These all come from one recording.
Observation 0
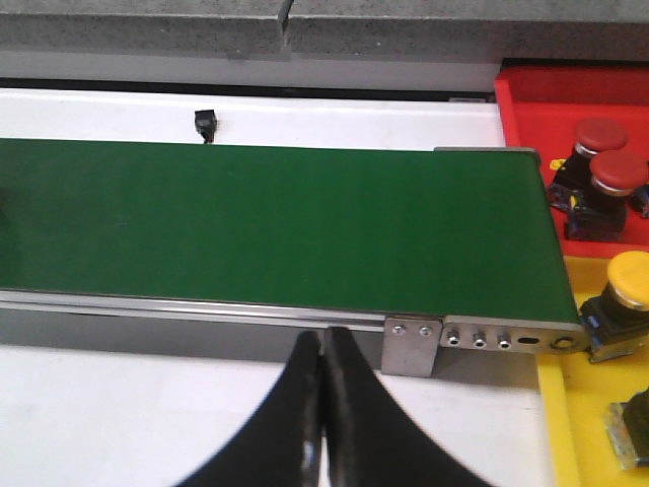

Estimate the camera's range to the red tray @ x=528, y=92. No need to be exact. 21 inches.
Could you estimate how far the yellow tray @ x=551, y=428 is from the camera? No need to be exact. 11 inches.
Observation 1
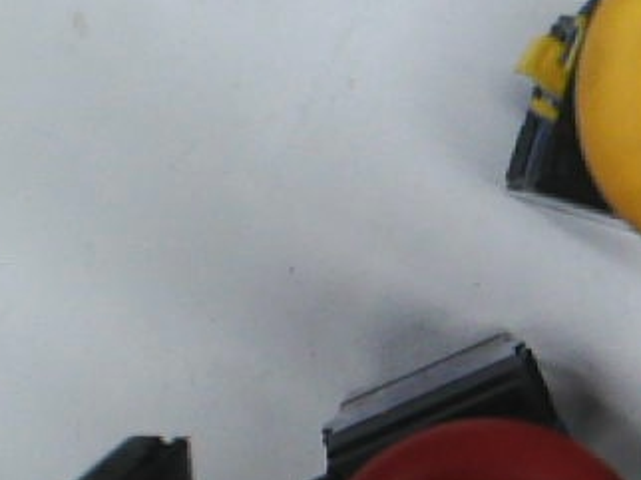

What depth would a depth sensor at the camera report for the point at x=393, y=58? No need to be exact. 7 inches.
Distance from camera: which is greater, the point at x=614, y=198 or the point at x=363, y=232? The point at x=363, y=232.
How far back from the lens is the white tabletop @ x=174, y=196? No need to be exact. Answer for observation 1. 7 inches.
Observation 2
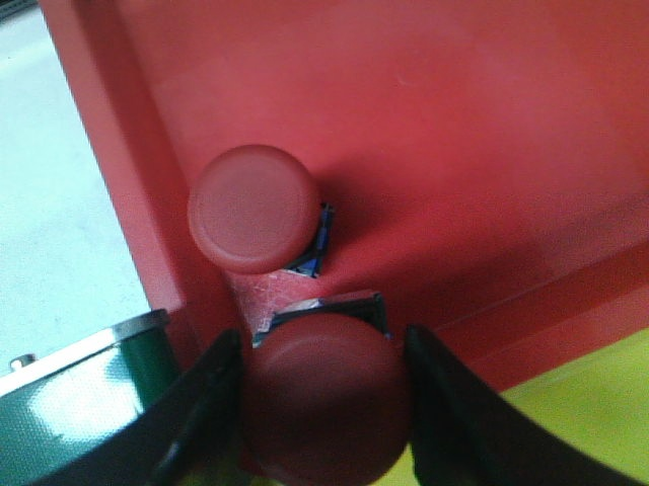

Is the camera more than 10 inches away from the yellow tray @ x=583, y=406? No.
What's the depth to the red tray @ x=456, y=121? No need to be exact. 8 inches.
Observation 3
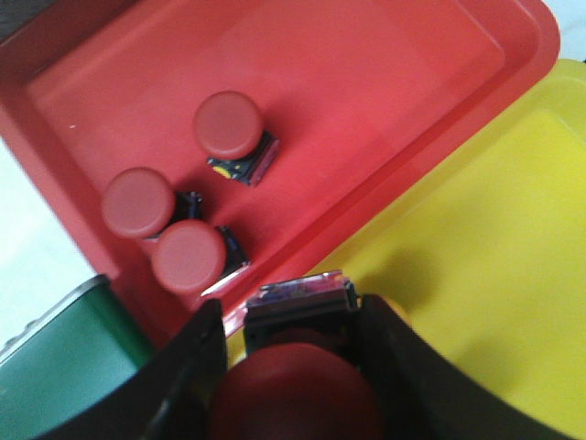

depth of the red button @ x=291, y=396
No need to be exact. 3 inches.
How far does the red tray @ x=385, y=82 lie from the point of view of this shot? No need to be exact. 13 inches.
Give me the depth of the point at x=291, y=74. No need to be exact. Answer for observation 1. 7 inches.
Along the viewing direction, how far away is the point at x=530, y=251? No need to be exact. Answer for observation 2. 8 inches.
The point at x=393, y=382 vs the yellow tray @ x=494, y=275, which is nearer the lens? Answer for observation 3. The point at x=393, y=382.
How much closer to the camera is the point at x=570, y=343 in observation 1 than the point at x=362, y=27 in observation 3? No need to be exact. 6 inches.
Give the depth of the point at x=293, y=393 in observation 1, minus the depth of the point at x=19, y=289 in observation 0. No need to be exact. -5 inches.
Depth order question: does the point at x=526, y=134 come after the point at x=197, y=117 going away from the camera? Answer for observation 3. Yes.
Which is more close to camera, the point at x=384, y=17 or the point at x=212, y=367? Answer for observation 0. The point at x=212, y=367.
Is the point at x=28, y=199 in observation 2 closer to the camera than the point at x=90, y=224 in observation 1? No.
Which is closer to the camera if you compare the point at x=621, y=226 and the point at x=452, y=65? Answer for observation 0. The point at x=621, y=226.
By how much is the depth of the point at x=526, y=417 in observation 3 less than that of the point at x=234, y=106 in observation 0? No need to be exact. 19 inches.
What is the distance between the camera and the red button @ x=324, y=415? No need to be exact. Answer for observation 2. 4 inches.
